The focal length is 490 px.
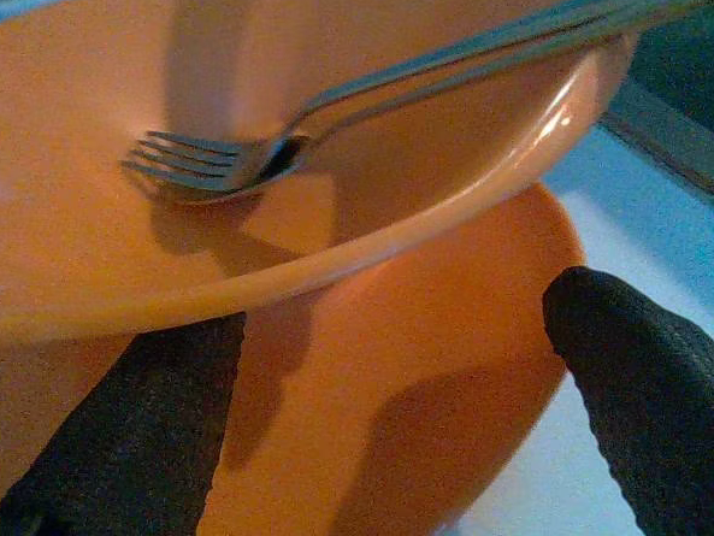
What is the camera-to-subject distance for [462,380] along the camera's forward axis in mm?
113

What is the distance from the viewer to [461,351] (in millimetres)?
119

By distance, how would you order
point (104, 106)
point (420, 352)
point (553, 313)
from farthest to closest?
point (104, 106) > point (420, 352) > point (553, 313)

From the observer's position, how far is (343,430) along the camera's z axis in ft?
0.368

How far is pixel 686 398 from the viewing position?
0.063 meters

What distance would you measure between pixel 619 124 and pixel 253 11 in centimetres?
14.9

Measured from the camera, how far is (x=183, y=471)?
69 millimetres

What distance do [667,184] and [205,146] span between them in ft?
0.536

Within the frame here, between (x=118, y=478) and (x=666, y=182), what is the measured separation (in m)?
0.191

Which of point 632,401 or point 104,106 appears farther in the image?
point 104,106

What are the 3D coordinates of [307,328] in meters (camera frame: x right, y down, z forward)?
(-0.013, 0.016, 0.132)

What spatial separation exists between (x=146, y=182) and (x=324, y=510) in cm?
11.3

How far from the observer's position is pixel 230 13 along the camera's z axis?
0.168 m

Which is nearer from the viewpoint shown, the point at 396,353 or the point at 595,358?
the point at 595,358

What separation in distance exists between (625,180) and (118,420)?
0.592ft

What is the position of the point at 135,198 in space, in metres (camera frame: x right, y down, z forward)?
(-0.067, -0.021, 0.148)

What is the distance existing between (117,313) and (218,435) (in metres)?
0.026

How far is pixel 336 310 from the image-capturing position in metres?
0.134

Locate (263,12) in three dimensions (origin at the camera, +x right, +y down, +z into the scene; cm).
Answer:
(-3.3, -8.9, 16.8)

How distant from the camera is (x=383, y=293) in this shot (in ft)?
0.446

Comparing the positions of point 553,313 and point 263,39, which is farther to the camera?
point 263,39

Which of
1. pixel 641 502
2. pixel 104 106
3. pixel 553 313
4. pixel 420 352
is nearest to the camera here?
pixel 641 502

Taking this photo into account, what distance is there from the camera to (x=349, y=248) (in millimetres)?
66
